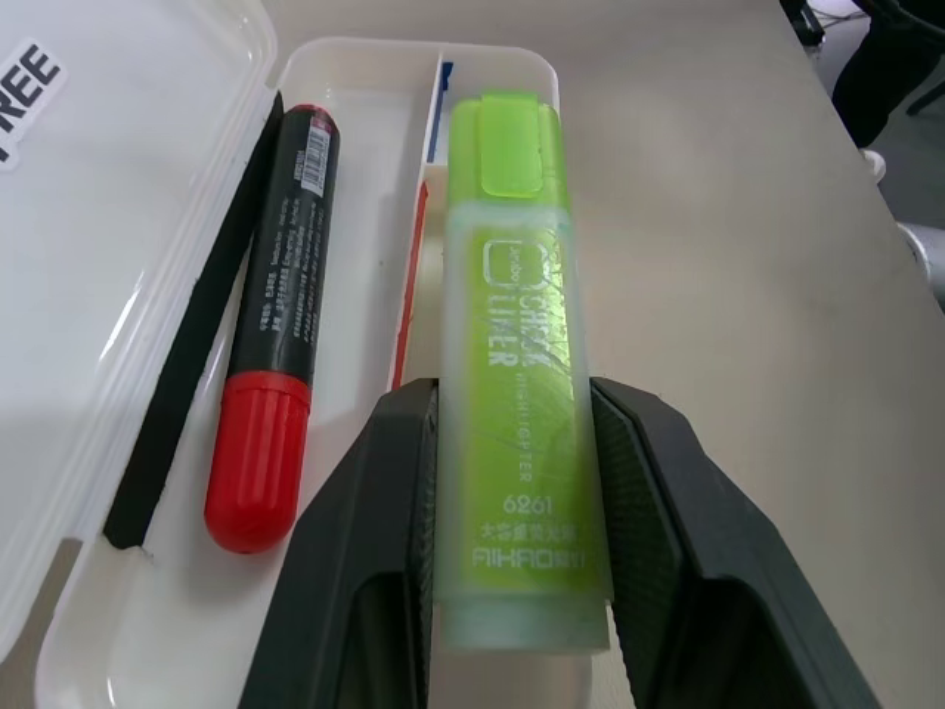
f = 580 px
How wide is the green marker @ x=520, y=370 where the fingers would close on it in millimetres?
Answer:
23 mm
Seen from the camera, which is farther off, the red marker @ x=273, y=401 or the green marker @ x=520, y=370?
Answer:
the red marker
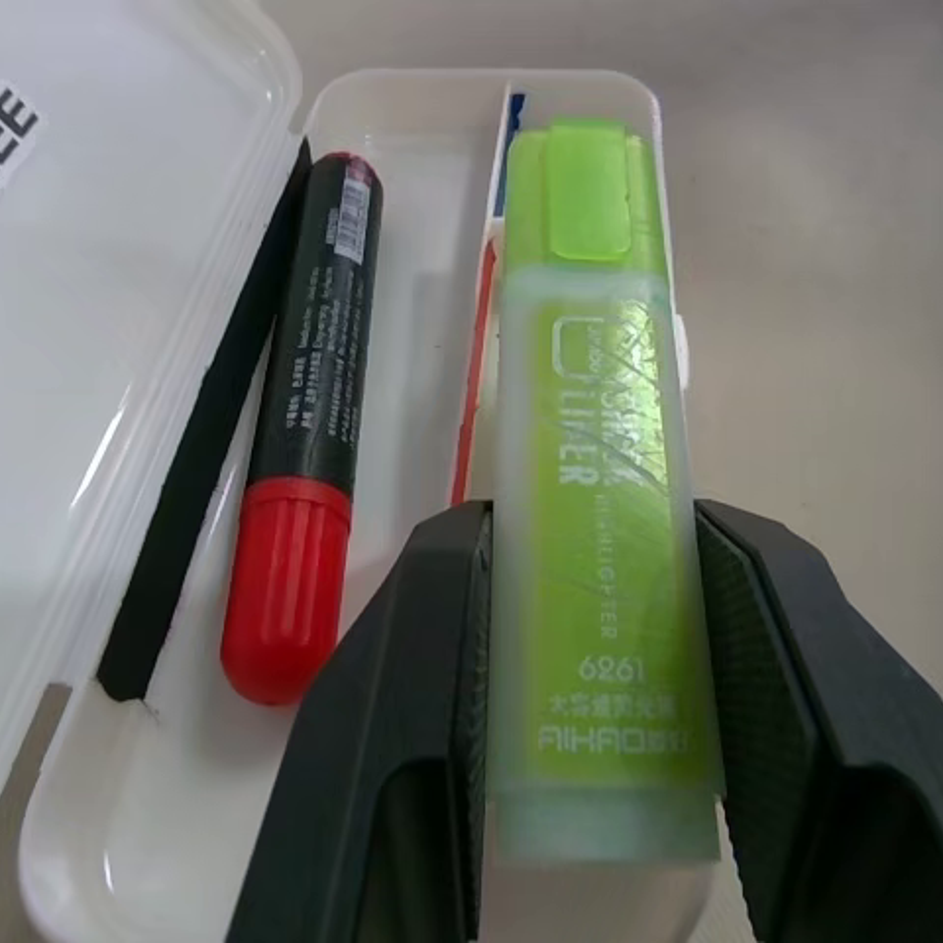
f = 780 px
How wide is the green highlighter where the fingers would close on it in millimetres?
Answer:
23 mm
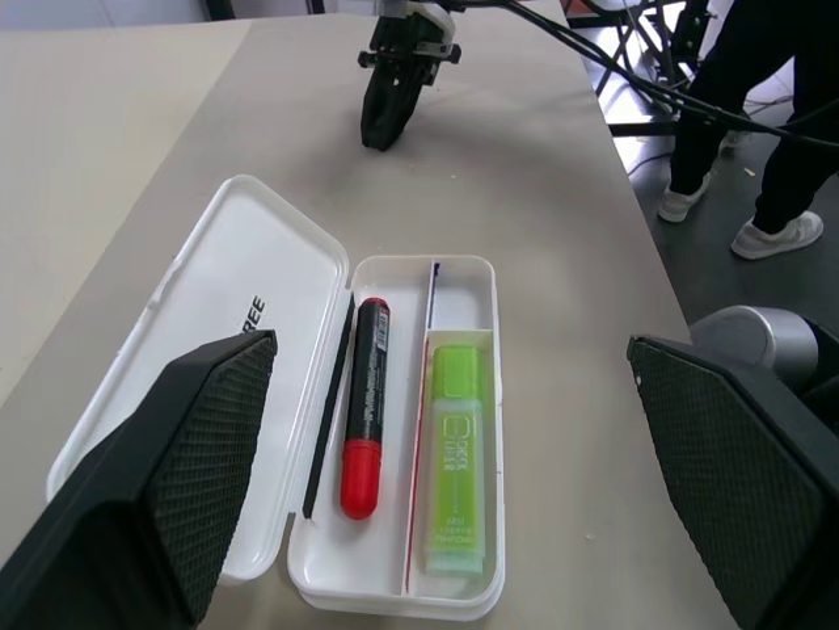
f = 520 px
How wide is the red marker @ x=363, y=408 where the fingers would close on it in millimetres?
Answer:
16 mm
